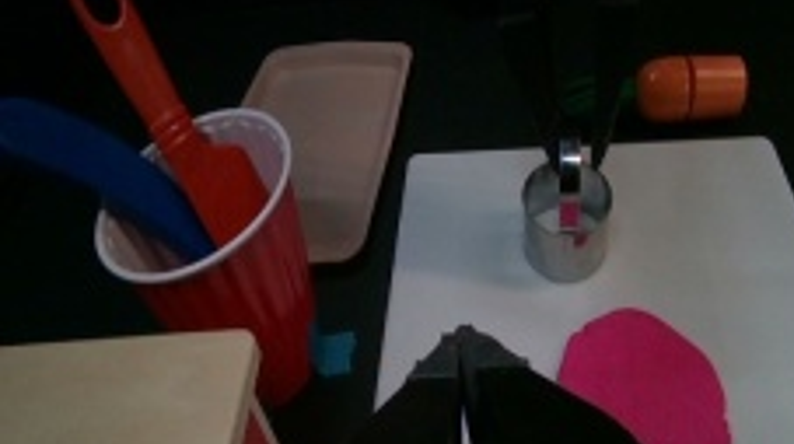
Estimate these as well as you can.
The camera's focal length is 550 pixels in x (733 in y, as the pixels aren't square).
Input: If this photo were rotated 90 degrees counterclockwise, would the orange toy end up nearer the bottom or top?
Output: top
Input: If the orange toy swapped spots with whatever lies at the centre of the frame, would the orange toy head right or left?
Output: left
